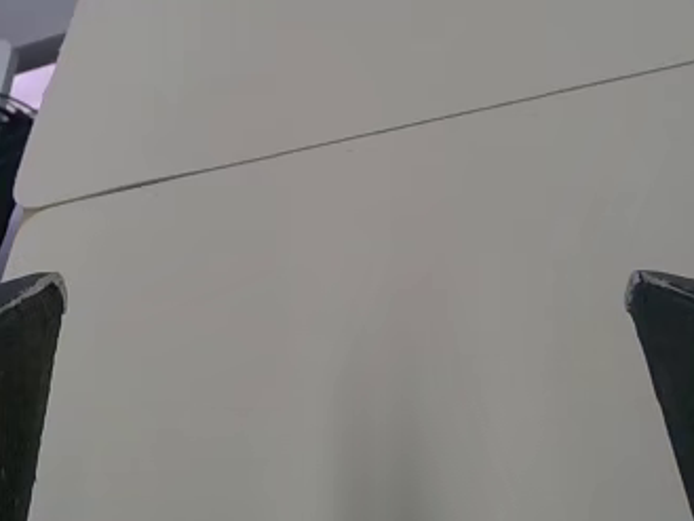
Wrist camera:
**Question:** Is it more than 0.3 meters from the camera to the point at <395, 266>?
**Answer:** no

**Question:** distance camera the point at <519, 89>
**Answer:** 0.259 meters

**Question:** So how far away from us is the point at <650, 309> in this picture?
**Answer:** 0.101 meters

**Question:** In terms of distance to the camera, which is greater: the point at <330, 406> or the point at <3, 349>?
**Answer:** the point at <330, 406>

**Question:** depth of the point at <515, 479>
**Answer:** 0.184 meters

